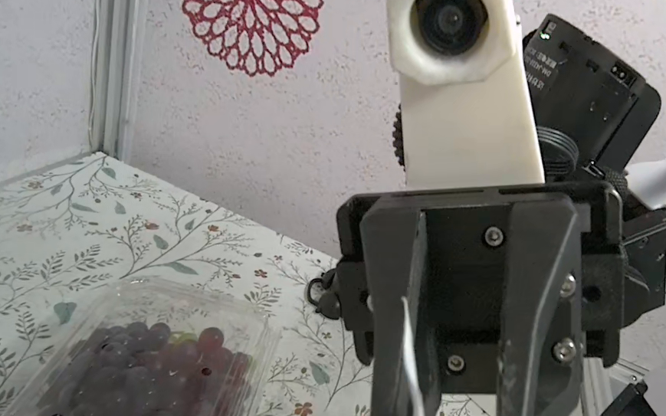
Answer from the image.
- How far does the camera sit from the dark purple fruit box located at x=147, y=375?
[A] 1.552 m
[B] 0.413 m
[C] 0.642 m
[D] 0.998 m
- B
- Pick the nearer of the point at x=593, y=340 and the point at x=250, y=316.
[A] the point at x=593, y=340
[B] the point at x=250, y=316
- A
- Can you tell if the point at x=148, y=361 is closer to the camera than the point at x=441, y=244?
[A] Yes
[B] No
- B
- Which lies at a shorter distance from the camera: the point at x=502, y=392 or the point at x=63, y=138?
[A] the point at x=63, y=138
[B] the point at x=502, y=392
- B
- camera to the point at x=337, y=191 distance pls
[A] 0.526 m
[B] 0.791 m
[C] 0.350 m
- B
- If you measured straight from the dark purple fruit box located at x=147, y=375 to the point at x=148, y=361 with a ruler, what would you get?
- 0.018 m
